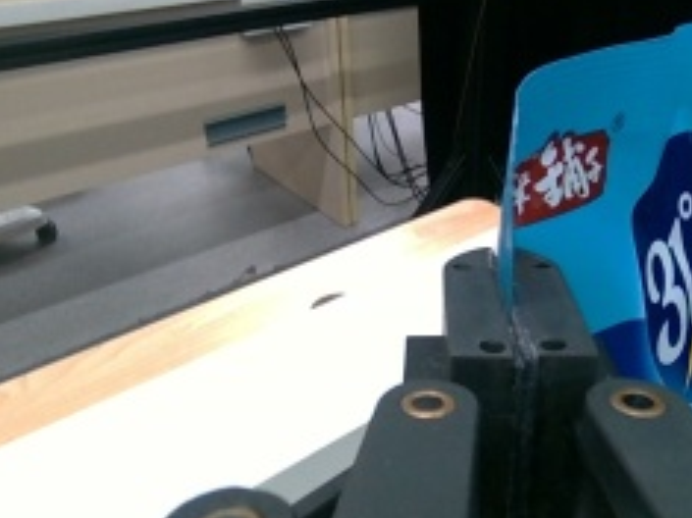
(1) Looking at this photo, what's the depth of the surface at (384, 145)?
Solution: 205.9 cm
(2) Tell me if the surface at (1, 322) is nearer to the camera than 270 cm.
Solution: yes
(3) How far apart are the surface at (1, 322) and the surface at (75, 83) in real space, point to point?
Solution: 61.7 cm
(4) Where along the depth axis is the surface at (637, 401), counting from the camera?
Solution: 7.0 cm
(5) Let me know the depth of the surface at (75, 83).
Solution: 136.4 cm
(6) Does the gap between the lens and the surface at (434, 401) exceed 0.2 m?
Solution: no
